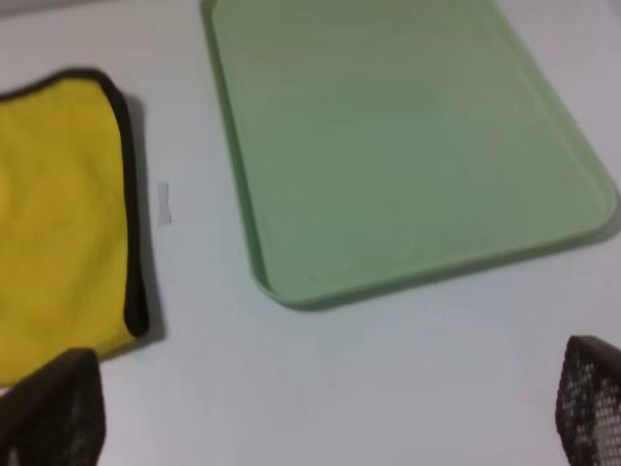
Question: Distance of the surface at column 337, row 334 from the lens? Report lengths in centimetres. A rough figure will do. Return JSON.
Answer: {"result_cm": 40}

Question: What depth would a depth sensor at the camera report for the surface at column 92, row 163? Report lengths in centimetres. A rough figure will do. Return JSON.
Answer: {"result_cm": 49}

Question: camera to the surface at column 168, row 55 distance pls
Report lengths in centimetres. A rough figure will do. Return JSON.
Answer: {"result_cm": 56}

Question: Can you tell how far the surface at column 194, row 278 is from the camera? Report lengths in centimetres. A rough figure will do. Return JSON.
Answer: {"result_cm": 43}

Question: Find the distance between the surface at column 286, row 89 and the camera. Report lengths in centimetres. A rough figure will do. Return JSON.
Answer: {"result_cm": 52}

